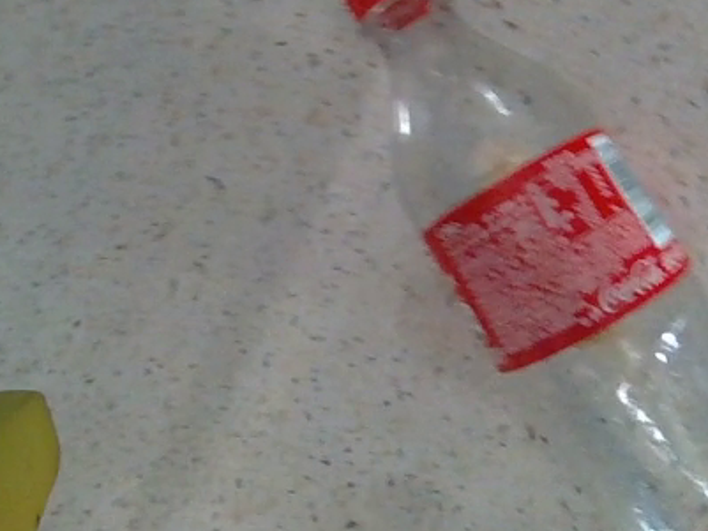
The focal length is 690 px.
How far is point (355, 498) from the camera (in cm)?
24.0
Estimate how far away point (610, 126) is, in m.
0.233
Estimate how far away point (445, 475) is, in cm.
23.4
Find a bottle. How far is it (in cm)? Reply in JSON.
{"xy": [542, 226], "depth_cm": 17.4}
